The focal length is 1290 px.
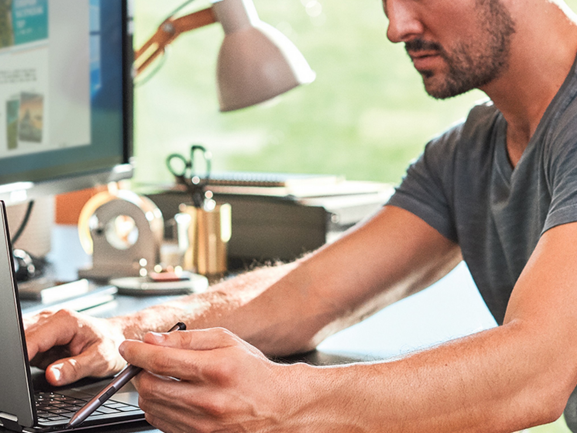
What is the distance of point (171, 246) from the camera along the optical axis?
1975 millimetres

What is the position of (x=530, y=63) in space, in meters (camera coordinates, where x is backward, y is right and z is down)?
(-1.51, 0.28, -0.18)

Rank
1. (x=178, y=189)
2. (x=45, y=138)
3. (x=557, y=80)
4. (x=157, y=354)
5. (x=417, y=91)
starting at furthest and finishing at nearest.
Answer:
(x=417, y=91)
(x=178, y=189)
(x=45, y=138)
(x=557, y=80)
(x=157, y=354)

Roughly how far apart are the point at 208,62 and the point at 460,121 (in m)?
1.19

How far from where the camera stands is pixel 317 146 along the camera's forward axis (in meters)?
2.86

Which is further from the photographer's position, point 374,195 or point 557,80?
point 374,195

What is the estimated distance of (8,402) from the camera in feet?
3.73

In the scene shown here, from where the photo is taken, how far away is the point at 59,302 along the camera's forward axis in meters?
1.72

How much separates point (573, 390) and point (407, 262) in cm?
38

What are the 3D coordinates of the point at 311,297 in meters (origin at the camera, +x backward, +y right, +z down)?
(-1.55, 0.03, 0.10)

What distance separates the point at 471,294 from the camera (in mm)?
1878

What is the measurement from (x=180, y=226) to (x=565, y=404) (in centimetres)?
85

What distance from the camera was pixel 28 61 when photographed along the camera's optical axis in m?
1.73

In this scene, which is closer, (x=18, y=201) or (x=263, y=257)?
(x=18, y=201)

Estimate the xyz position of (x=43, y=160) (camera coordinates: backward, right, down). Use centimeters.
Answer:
(-180, -34, -8)

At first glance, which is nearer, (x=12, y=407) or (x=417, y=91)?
(x=12, y=407)

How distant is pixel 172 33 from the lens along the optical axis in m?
2.07

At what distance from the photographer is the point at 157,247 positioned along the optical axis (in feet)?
6.42

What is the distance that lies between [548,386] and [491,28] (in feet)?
1.62

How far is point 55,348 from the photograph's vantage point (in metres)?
1.35

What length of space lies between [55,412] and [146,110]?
70.9 inches

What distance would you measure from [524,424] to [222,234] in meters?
0.92

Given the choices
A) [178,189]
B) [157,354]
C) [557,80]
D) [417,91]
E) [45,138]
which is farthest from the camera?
[417,91]
